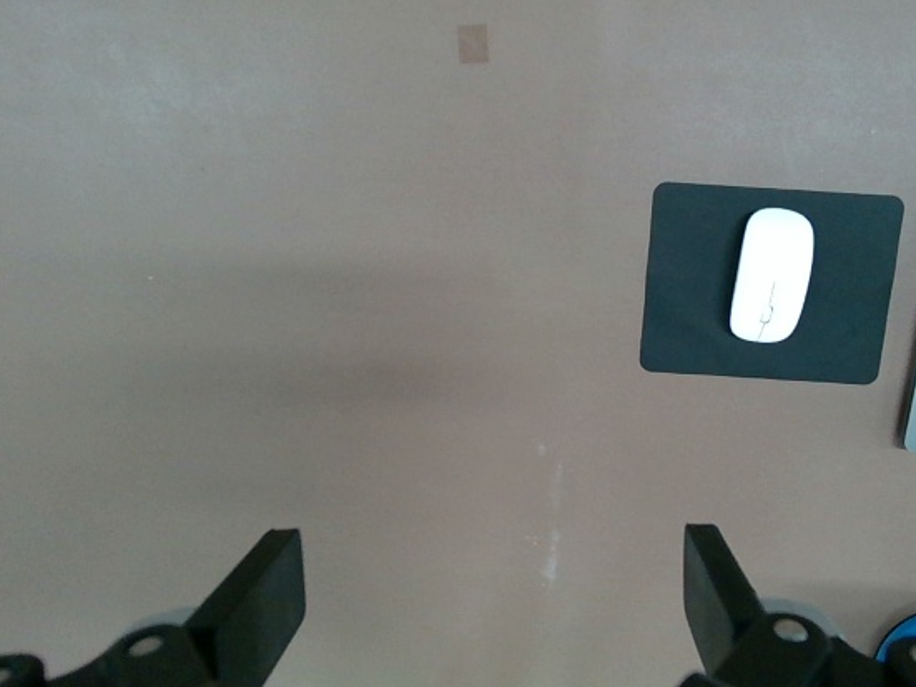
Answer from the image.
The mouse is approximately 5.6 cm in width.
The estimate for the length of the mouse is 11.0 cm.
